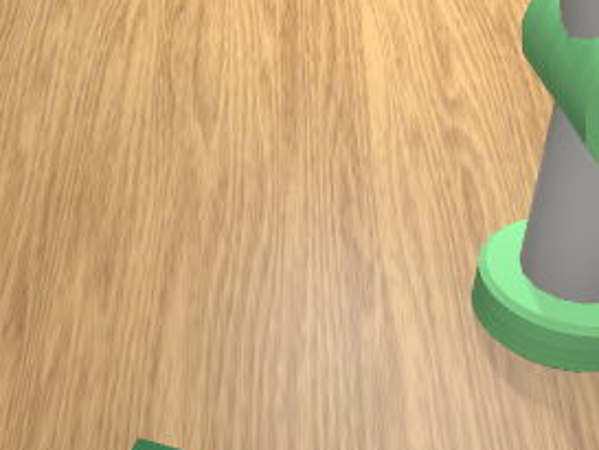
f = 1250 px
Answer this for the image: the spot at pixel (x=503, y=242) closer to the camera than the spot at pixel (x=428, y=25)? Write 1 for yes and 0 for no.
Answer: 1
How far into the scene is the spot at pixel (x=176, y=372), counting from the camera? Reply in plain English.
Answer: The spot at pixel (x=176, y=372) sits about 70.9 cm away.
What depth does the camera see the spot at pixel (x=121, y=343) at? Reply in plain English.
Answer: Roughly 72.6 cm from the viewpoint.
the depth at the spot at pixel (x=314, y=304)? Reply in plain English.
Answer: About 76.7 cm.
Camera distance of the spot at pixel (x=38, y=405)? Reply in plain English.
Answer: Maybe 68.0 cm.
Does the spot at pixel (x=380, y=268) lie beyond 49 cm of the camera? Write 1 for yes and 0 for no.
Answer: 1
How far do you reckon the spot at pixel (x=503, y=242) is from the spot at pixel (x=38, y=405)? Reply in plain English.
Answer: I get 29.7 cm.
